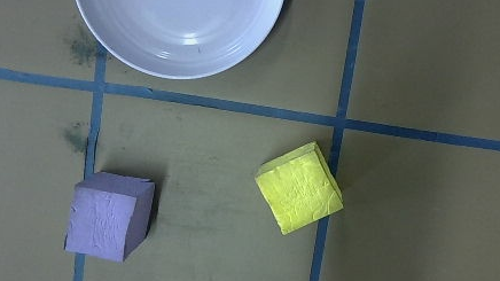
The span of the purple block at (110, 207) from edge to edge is 71 millimetres.
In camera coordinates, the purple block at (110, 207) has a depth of 475 millimetres.
